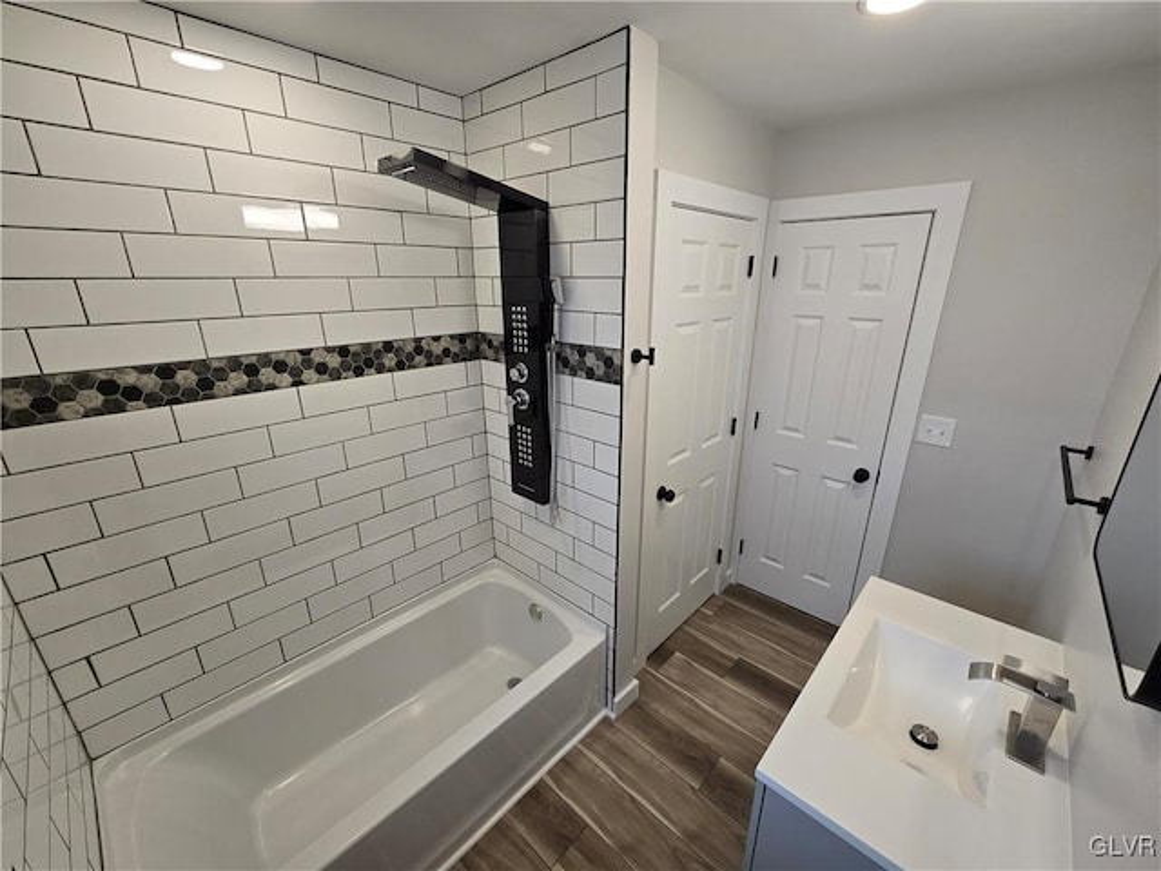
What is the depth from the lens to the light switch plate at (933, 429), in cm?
178.5
